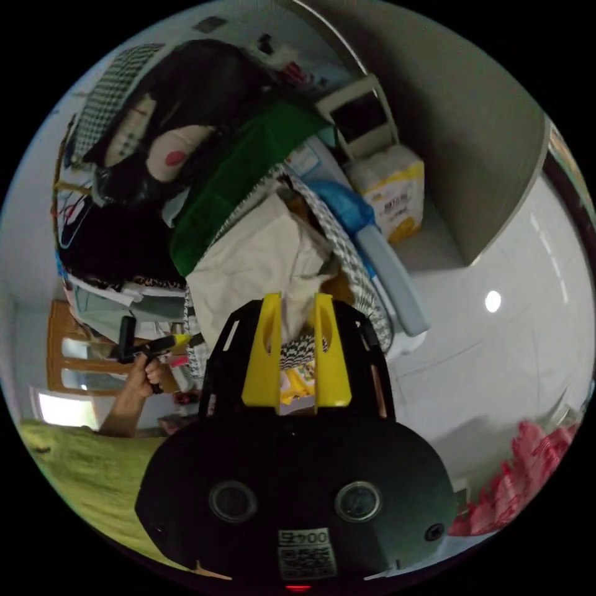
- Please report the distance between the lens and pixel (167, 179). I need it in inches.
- 13.1 in
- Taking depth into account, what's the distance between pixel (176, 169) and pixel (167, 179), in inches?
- 1.5 in
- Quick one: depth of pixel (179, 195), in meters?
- 0.406 m
